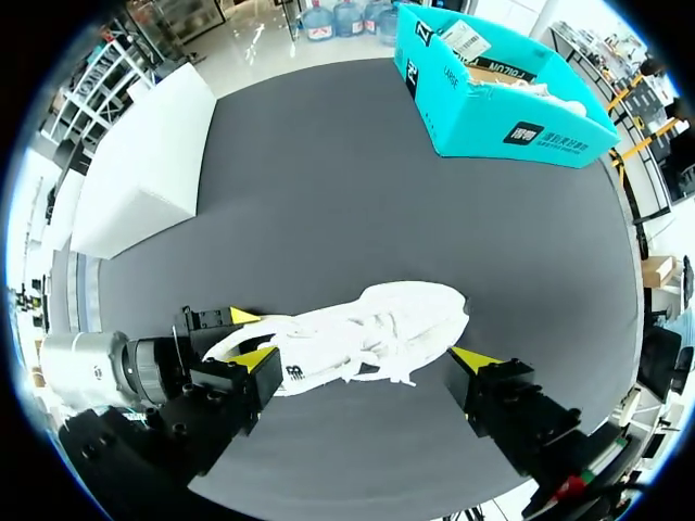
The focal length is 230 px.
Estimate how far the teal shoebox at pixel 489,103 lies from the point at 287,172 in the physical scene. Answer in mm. 286mm.
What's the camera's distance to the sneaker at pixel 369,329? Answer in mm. 189mm.
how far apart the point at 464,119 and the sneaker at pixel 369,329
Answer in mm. 260mm.
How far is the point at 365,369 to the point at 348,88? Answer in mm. 447mm.
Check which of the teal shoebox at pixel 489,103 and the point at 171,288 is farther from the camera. The point at 171,288.
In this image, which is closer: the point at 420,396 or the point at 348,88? The point at 420,396.
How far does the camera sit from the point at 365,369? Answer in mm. 212mm.
